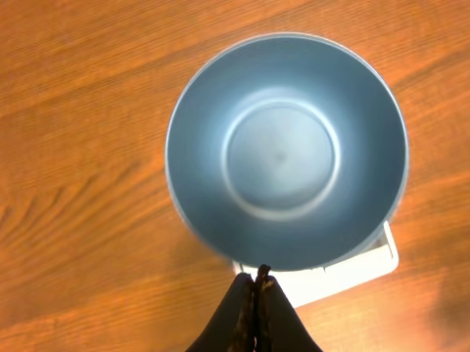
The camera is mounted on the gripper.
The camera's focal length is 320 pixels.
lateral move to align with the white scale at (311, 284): Right 2.0 inches
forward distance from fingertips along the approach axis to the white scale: 6.4 inches
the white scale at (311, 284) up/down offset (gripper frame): Down 6.2 inches
